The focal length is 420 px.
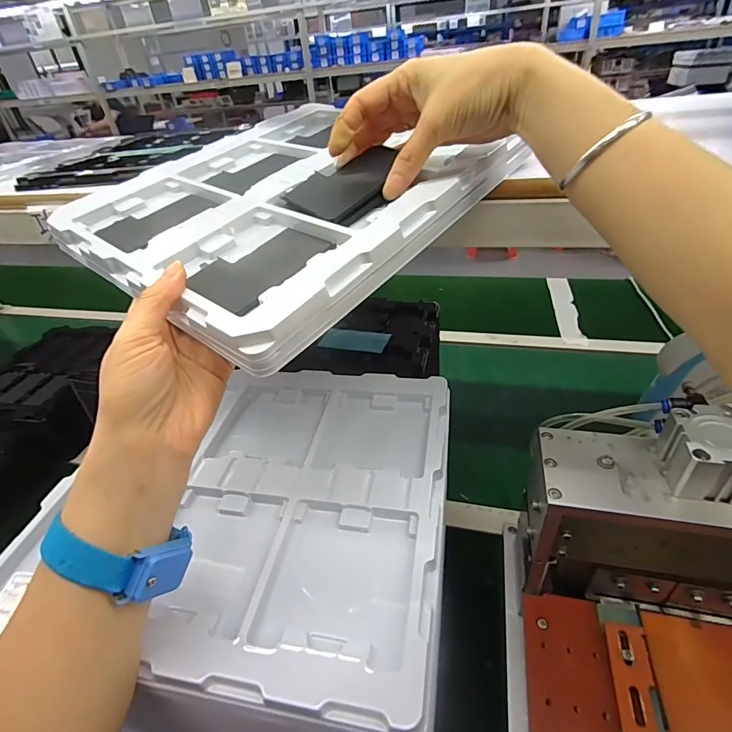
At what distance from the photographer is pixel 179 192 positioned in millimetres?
381

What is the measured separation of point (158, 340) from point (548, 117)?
10.40 inches

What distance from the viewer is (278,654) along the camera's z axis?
0.809ft

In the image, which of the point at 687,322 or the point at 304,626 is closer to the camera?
the point at 687,322

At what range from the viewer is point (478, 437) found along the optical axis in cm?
69.6

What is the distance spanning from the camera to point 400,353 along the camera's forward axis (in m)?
0.587

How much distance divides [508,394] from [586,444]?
16.21 inches

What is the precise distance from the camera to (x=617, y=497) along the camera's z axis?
0.313 meters

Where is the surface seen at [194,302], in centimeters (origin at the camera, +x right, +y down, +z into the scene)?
(-10.0, -3.7, 24.6)

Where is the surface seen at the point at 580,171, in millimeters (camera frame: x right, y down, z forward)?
(126, -114, 247)

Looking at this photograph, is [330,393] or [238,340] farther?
[330,393]

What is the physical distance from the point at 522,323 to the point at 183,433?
84.5 centimetres

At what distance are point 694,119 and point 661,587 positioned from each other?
498 millimetres

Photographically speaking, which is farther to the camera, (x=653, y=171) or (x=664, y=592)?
(x=664, y=592)

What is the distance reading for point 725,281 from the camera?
208 mm

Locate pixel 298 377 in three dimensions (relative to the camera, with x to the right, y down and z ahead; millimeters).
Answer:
(-72, 12, 451)

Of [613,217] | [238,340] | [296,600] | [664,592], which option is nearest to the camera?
[238,340]

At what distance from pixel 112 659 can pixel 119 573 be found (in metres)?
0.045

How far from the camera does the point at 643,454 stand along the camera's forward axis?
34.0 centimetres

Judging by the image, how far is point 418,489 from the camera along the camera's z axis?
32.2cm

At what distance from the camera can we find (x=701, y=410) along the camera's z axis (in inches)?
12.39

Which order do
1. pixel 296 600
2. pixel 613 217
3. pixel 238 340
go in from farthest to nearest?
1. pixel 296 600
2. pixel 613 217
3. pixel 238 340

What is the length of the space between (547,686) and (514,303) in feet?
2.644
